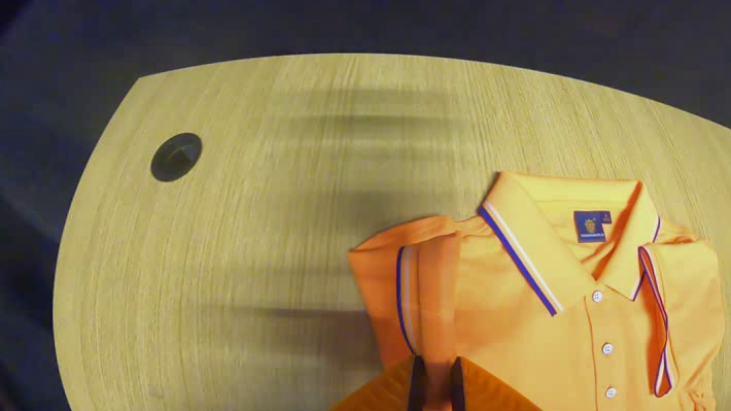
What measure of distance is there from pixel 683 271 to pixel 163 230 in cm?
46.9

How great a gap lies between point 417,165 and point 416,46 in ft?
0.552

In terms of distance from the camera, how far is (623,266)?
20.1cm

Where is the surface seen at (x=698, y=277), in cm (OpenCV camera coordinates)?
(30.7, 7.3, 18.1)

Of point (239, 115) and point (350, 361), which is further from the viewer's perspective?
point (239, 115)

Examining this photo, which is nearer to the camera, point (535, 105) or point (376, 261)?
point (376, 261)

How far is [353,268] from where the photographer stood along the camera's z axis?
0.226 m

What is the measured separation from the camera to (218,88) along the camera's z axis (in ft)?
1.077

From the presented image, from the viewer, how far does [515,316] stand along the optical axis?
199 millimetres

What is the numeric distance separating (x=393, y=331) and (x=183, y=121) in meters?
0.312

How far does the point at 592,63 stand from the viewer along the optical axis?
0.928ft

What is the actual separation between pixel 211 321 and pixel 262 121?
0.205 metres

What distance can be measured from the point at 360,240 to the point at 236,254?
98mm

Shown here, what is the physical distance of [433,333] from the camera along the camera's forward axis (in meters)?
0.135

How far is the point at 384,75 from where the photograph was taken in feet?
1.060

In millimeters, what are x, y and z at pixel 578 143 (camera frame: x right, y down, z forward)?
(209, -76, 276)

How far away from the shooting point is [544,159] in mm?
268

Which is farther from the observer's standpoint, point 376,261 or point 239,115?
point 239,115

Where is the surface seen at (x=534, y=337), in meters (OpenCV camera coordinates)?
(0.115, 0.105, 0.190)

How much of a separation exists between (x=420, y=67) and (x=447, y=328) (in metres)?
0.305

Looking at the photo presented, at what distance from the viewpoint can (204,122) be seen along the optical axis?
1.000ft
